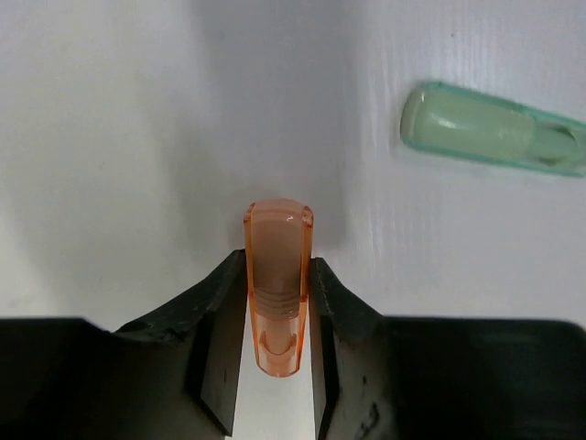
Q: I want to know how far the pale green cap at pixel (494, 128) is from the white table at pixel (110, 137).
A. 2.9 inches B. 6.1 inches
A: B.
Q: I want to know how far pixel (122, 109) is from pixel (47, 87).
A. 3.7 inches B. 2.5 inches C. 1.7 inches D. 1.2 inches
A: D.
Q: I want to know how far pixel (452, 92) is from pixel (411, 376).
A. 25.6 inches B. 5.4 inches C. 11.7 inches
A: B.
Q: I want to know how far pixel (221, 378) is from pixel (312, 120).
A. 4.1 inches B. 7.0 inches C. 2.4 inches D. 1.4 inches
A: A.
Q: Of pixel (411, 376) and the pale green cap at pixel (494, 128), which one is farther from the camera?
A. the pale green cap at pixel (494, 128) B. pixel (411, 376)
A: A.
Q: Of the white table at pixel (110, 137) and pixel (221, 378), which sits deeper in the scene?
A. pixel (221, 378) B. the white table at pixel (110, 137)
A: B.
Q: How far does the camera sit from pixel (312, 120)?
A. 2.5 inches B. 3.8 inches C. 1.6 inches D. 5.8 inches
A: D.
